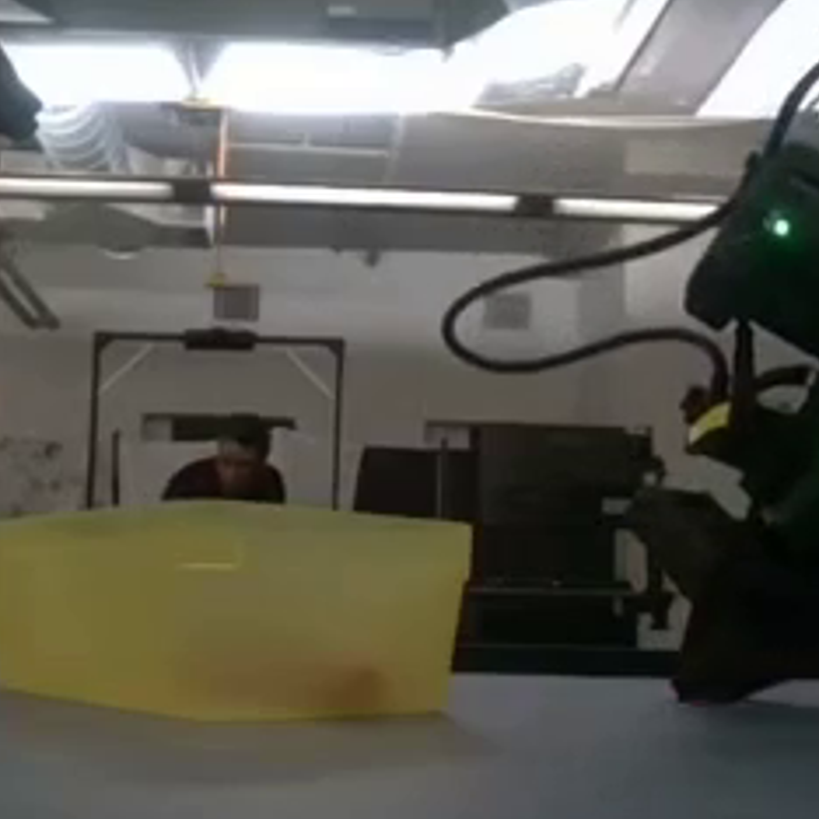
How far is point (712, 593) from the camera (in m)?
0.419
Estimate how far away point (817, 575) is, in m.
0.462
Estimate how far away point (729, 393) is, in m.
0.484
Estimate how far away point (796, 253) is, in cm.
42.9
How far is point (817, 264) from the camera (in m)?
0.426
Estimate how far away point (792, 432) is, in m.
0.469
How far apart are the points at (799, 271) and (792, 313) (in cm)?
1.6
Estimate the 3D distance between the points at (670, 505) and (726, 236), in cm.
10.6
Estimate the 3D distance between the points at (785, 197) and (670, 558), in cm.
14.4
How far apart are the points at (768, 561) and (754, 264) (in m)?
0.113
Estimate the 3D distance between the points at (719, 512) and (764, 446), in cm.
5.5
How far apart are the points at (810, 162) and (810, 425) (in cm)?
10.4
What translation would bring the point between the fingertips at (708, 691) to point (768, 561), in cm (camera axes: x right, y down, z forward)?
-1.1, -6.5, -9.8
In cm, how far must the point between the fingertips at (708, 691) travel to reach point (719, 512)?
12.1
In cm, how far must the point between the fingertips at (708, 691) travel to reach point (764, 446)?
12.1
